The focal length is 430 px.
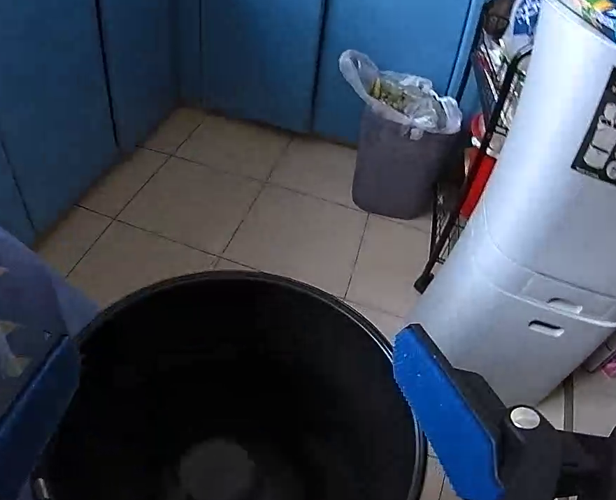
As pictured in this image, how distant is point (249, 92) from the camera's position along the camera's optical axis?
1.25m

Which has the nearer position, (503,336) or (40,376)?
(40,376)

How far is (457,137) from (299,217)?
45.0 centimetres

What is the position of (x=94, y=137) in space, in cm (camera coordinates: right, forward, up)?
(-53.6, 96.3, 28.3)

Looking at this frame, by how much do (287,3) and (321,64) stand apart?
0.660ft

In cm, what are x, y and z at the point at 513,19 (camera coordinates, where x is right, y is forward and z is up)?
(36.6, 59.3, 37.2)

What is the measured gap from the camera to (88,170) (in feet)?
3.24

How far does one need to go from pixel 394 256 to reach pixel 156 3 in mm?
934

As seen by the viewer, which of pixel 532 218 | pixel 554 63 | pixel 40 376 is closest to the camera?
pixel 40 376

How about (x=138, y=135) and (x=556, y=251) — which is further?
(x=138, y=135)

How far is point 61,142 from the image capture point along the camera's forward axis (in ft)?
2.78

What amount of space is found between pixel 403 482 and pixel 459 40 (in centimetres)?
106.9

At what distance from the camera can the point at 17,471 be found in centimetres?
6.2

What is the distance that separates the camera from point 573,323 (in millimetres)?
601

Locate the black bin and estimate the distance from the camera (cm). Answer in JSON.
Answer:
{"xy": [237, 445], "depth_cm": 38.8}

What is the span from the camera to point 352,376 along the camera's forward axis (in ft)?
0.99

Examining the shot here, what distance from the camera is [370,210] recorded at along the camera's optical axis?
1158 millimetres

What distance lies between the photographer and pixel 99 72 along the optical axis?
0.89 metres
